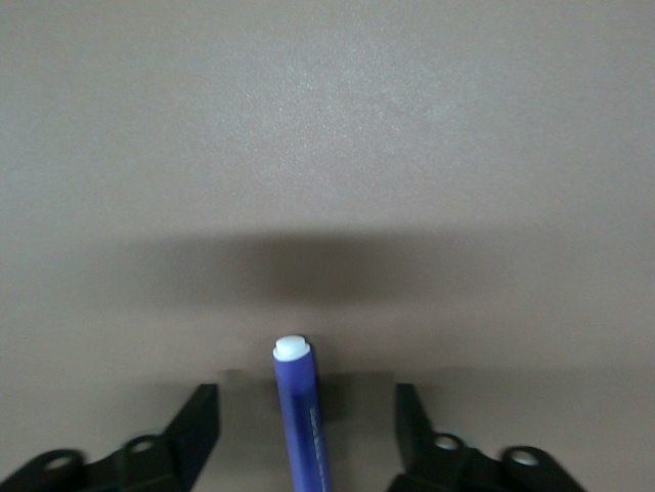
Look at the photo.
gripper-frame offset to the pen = Left by 0 mm, down by 1 mm, back by 7 mm
